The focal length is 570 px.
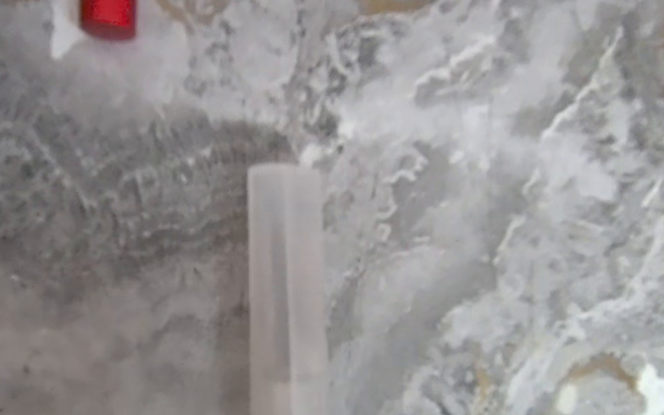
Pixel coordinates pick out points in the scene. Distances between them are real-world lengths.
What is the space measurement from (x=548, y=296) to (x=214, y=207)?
2.38 inches

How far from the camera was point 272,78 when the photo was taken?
92 millimetres

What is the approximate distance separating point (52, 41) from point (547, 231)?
0.084 metres

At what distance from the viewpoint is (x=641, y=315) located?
4.26 inches

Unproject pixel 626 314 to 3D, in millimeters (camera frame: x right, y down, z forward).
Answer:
(54, 19, 107)

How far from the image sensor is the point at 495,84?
4.01 inches

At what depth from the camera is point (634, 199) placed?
0.356ft

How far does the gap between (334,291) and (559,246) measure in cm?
4.2

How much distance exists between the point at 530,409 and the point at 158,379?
6.6cm

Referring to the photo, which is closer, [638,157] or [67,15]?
[67,15]

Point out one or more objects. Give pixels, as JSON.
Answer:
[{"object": "whitish translucent protective cap", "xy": [287, 317]}]

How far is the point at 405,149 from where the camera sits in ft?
0.318

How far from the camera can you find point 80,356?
0.081m

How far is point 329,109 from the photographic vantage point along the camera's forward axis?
3.69 inches

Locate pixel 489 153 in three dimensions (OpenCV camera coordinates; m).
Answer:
(0.026, -0.008, 0.101)

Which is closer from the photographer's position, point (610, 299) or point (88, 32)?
point (88, 32)

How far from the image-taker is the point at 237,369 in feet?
0.287
